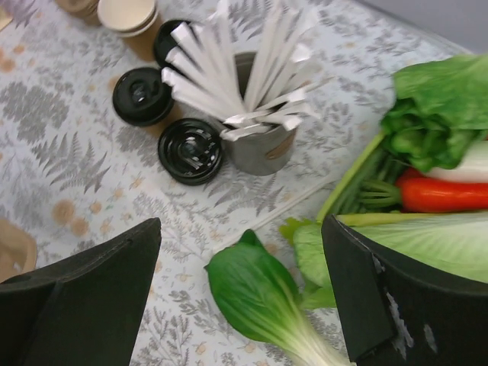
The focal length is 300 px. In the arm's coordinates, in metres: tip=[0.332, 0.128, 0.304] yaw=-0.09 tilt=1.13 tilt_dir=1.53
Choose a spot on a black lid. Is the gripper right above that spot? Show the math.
Black lid: pixel (191, 152)
Where the gripper would land: (266, 248)
Gap right in the picture ≈ -0.107 m
Gap up in the picture ≈ 0.135 m
Picture right, in the arm's axes = (cos(yaw), sin(yaw)) = (cos(-0.09), sin(-0.09)) = (0.996, -0.090)
Picture up, in the arm's axes = (-sin(yaw), cos(yaw)) = (0.090, 0.996)
Move = gap right × picture right + gap up × picture up = -0.107 × (0.996, -0.090) + 0.135 × (0.090, 0.996) = (-0.094, 0.144) m
New position = tip + move = (0.332, 0.128) + (-0.094, 0.144) = (0.238, 0.272) m
Length of the move = √((-0.094)² + 0.144²) = 0.172 m
Lined up (within 0.02 m)? 0.172 ≥ 0.02, so no
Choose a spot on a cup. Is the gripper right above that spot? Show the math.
Cup: pixel (134, 19)
Where the gripper would land: (266, 248)
Gap right in the picture ≈ -0.183 m
Gap up in the picture ≈ 0.324 m
Picture right, in the arm's axes = (cos(yaw), sin(yaw)) = (cos(-0.09), sin(-0.09)) = (0.996, -0.090)
Picture up, in the arm's axes = (-sin(yaw), cos(yaw)) = (0.090, 0.996)
Move = gap right × picture right + gap up × picture up = -0.183 × (0.996, -0.090) + 0.324 × (0.090, 0.996) = (-0.153, 0.339) m
New position = tip + move = (0.332, 0.128) + (-0.153, 0.339) = (0.179, 0.467) m
Length of the move = √((-0.153)² + 0.339²) = 0.372 m
Lined up (within 0.02 m)? 0.372 ≥ 0.02, so no
